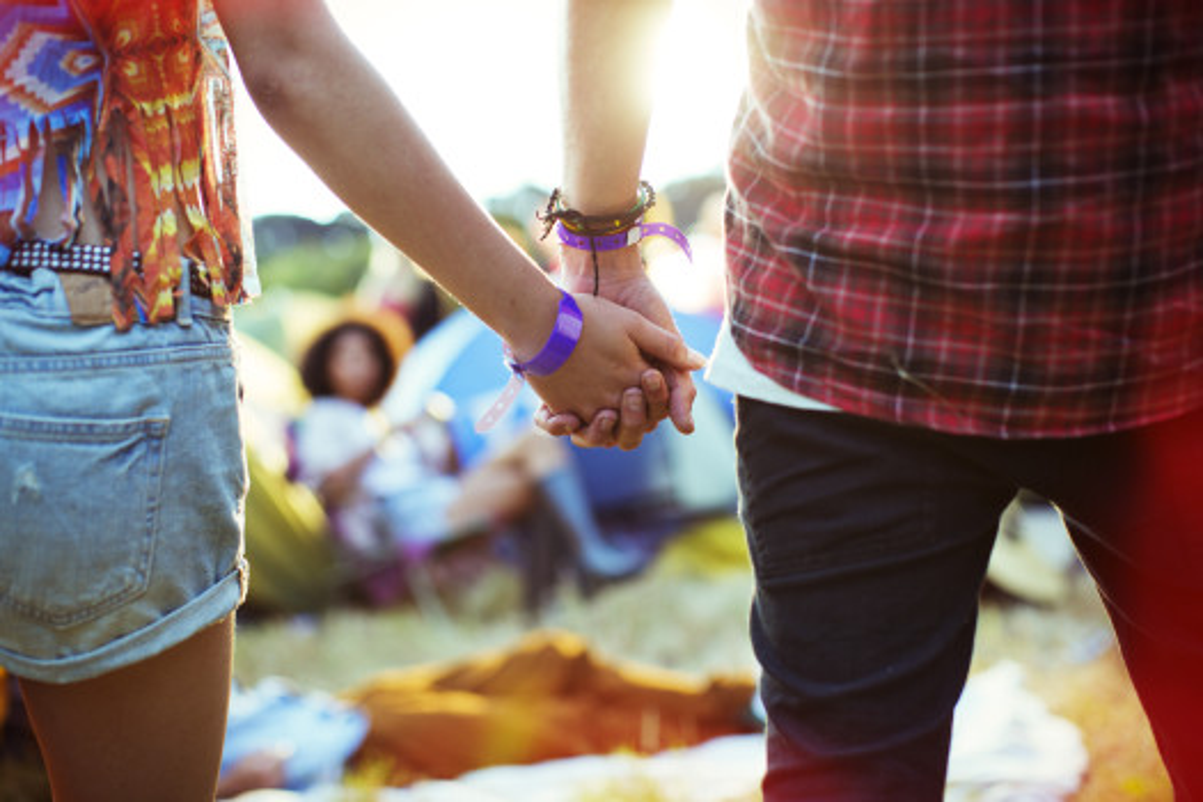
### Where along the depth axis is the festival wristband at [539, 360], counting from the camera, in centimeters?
121.7 cm or so.

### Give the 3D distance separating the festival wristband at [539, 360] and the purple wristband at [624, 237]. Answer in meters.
Close to 0.148 m.

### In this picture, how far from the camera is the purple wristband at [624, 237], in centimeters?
Close to 130.6 cm.

